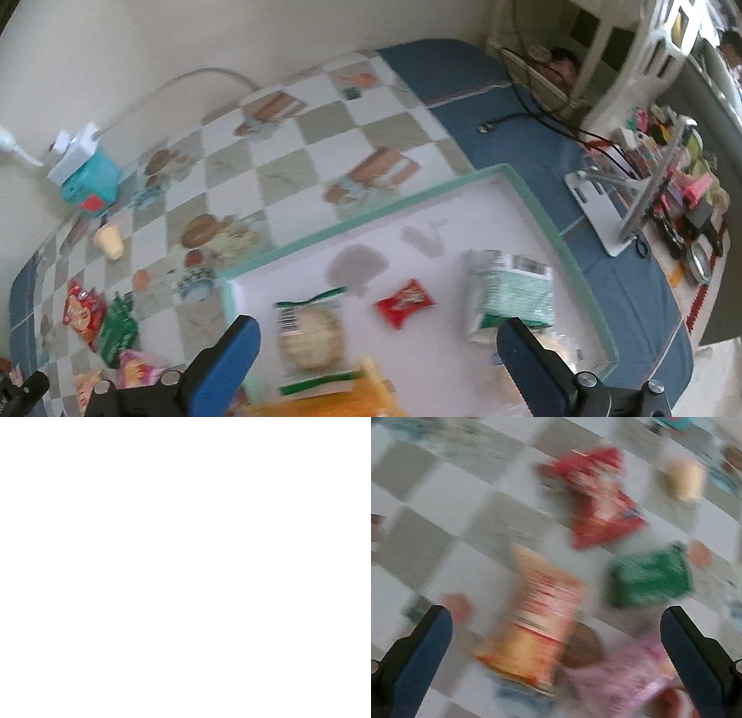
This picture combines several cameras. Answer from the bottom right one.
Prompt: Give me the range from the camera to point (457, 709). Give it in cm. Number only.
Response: 20.4

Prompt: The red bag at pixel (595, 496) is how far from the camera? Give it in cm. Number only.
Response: 23.0

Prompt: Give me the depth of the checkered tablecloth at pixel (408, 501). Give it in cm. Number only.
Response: 24.1

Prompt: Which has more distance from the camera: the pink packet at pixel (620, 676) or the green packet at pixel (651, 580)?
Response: green packet

